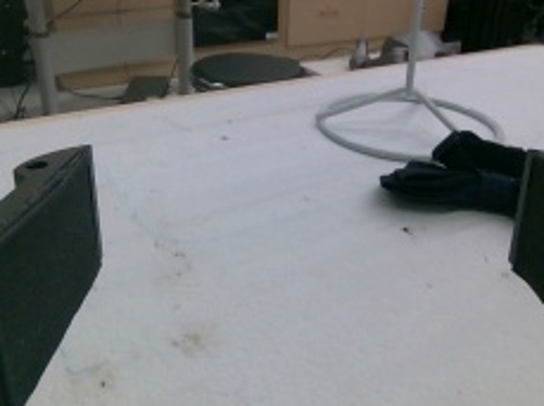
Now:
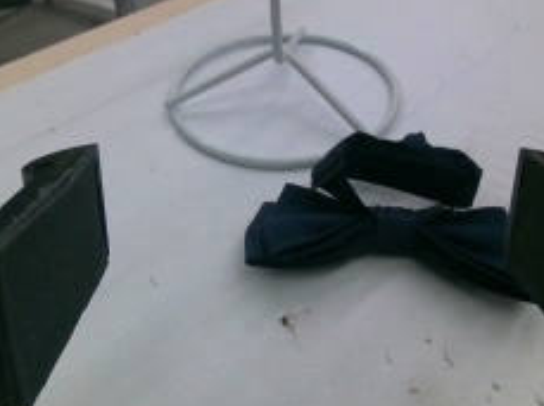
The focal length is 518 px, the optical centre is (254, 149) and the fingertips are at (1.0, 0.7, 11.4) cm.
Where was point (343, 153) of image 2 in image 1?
[457, 140]
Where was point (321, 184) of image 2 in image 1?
[439, 156]
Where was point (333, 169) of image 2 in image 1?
[449, 146]
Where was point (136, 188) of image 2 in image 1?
[292, 155]
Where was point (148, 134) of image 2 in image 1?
[301, 131]
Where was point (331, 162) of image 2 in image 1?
[448, 144]
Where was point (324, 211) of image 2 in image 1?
[441, 170]
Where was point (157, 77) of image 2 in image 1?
[308, 106]
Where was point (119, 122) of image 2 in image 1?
[279, 123]
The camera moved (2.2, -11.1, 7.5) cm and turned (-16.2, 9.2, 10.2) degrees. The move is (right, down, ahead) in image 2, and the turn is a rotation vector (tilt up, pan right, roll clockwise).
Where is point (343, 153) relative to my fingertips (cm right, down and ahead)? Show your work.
In image 1: (457, 140)
Lens distortion: small
With the camera's turn undone = (457, 140) rotated by (16.2, -9.2, -10.2) degrees = (356, -36)
Shift in y = -36 - 153 = -189 px
Pixels from centre = -36 - 149 = -185 px
Depth = (focal length * move down - pixels from centre * move ahead) / shift = (518 * (-11.1) - (-185) * 7.5) / (-189) = (-5749.8 - (-1387.5)) / (-189) = -4362.3 / (-189) = 23.1 cm
Right of the camera = (x - centre x) * depth / focal length = (343 - 254) * 23.1 / 518 = 4.0 cm
Down from the camera = (y - centre y) * depth / focal length = (153 - 149) * 23.1 / 518 = 0.2 cm
Offset = (right, down, depth) - fingertips = (4.0, 0.2, 23.1) - (1.0, 0.7, 11.4) = (3.0, -0.5, 11.7) cm
Between the fingers? no
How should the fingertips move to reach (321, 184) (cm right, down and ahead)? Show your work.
In image 1: (439, 156)
Lens distortion: small
With the camera's turn undone = (439, 156) rotated by (16.2, -9.2, -10.2) degrees = (341, -17)
Shift in y = -17 - 184 = -201 px
Pixels from centre = -17 - 149 = -166 px
Depth = (focal length * move down - pixels from centre * move ahead) / shift = (518 * (-11.1) - (-166) * 7.5) / (-201) = (-5749.8 - (-1245)) / (-201) = -4504.8 / (-201) = 22.4 cm
Right of the camera = (x - centre x) * depth / focal length = (321 - 254) * 22.4 / 518 = 2.9 cm
Down from the camera = (y - centre y) * depth / focal length = (184 - 149) * 22.4 / 518 = 1.5 cm
Offset = (right, down, depth) - fingertips = (2.9, 1.5, 22.4) - (1.0, 0.7, 11.4) = (1.9, 0.8, 11.0) cm
Between the fingers? no
